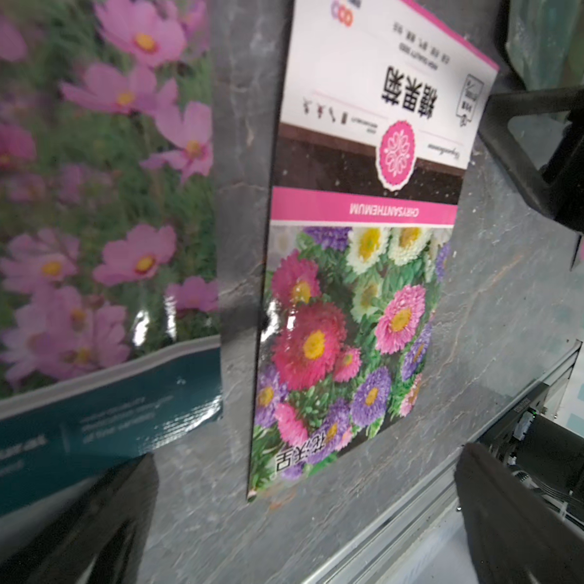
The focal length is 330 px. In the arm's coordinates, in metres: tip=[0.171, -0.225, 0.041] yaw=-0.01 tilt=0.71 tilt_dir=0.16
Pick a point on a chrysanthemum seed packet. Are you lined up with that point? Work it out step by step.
Chrysanthemum seed packet: pixel (389, 82)
Going straight down, the gripper lands at: (251, 412)
Gap right in the picture ≈ 0.061 m
Gap up in the picture ≈ 0.102 m
Picture right, in the arm's axes = (cos(yaw), sin(yaw)) = (cos(-0.01), sin(-0.01)) = (1.000, -0.010)
Picture up, in the arm's axes = (-sin(yaw), cos(yaw)) = (0.010, 1.000)
Move = gap right · picture right + gap up · picture up = 0.061 · (1.000, -0.010) + 0.102 · (0.010, 1.000) = (0.062, 0.101) m
New position = tip + move = (0.171, -0.225) + (0.062, 0.101) = (0.233, -0.124) m
Distance to move = √(0.062² + 0.101²) = 0.119 m
Lined up (within 0.02 m)? 0.119 ≥ 0.02, so no
